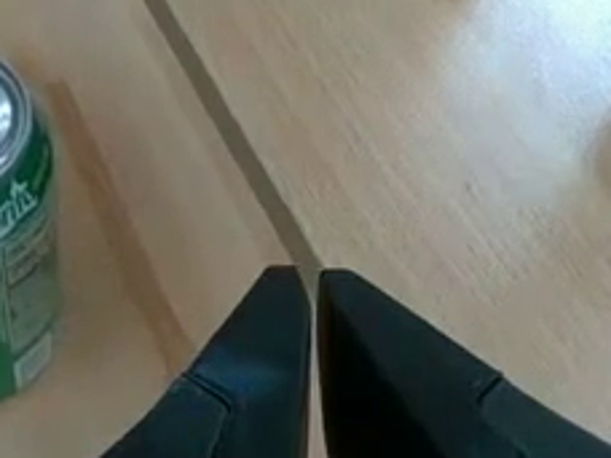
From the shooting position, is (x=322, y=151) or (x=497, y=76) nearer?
(x=322, y=151)

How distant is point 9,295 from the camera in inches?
9.55

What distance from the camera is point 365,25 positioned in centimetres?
23.3

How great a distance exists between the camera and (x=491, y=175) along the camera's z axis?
213mm

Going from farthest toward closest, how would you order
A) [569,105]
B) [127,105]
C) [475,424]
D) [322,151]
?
1. [127,105]
2. [569,105]
3. [322,151]
4. [475,424]

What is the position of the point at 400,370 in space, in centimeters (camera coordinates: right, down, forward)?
(0.8, 1.2, 7.9)

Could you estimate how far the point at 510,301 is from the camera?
0.638 ft

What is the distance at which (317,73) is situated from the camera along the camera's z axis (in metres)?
0.22

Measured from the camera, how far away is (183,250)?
1.149 ft

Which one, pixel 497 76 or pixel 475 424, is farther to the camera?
pixel 497 76

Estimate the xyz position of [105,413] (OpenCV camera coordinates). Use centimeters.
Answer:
(-7.1, 6.5, 30.8)

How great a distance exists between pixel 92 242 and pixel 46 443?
82mm

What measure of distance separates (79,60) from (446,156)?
0.772 feet

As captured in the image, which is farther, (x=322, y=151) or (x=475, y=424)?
(x=322, y=151)

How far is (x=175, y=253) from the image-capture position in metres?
0.35

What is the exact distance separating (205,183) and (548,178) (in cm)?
18.6

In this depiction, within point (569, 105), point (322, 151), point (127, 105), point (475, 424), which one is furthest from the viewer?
point (127, 105)

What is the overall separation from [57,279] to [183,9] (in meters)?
0.10

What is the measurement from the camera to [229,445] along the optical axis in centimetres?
6.5

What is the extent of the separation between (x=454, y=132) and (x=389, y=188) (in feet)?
0.09

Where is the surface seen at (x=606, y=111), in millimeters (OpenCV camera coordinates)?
(79, -31, 232)

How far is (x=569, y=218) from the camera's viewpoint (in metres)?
0.21

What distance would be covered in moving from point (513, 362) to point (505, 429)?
0.12 metres
